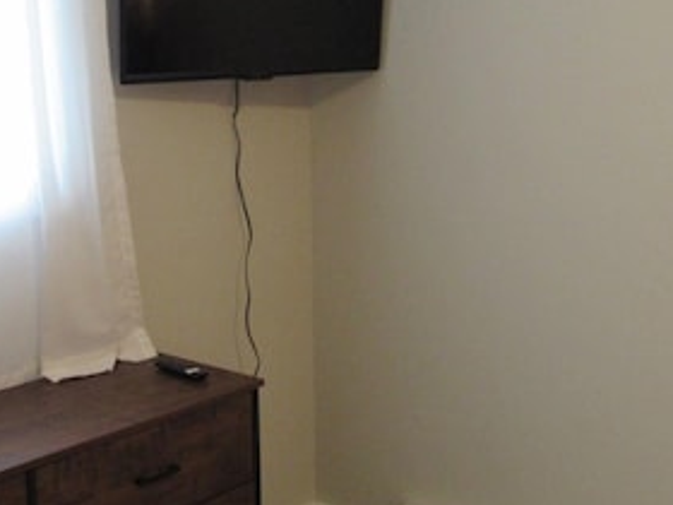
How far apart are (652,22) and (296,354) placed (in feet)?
5.09

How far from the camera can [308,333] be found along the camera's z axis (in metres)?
3.46

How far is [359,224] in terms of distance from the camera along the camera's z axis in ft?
10.7

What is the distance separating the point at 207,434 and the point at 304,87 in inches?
49.5

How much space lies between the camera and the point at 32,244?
254 centimetres

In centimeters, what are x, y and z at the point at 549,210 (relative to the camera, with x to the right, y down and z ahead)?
(57, -12, 283)

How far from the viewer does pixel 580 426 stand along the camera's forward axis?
2.88m

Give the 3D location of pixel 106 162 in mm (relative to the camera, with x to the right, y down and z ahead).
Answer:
(-588, -232, 2673)

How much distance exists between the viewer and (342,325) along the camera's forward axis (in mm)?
3373

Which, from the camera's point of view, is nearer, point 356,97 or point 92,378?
point 92,378

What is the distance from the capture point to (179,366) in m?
2.65

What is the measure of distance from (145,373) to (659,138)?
1410 millimetres

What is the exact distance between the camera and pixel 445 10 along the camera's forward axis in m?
2.93

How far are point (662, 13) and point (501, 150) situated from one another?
0.58m

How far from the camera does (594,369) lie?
282cm

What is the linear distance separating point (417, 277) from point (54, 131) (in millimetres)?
1172

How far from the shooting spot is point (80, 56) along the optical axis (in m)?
2.54

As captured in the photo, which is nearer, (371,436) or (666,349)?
(666,349)

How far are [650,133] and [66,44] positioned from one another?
4.78ft

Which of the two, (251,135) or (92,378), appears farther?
(251,135)

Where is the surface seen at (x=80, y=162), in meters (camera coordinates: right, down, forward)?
(-0.63, -0.22, 2.58)
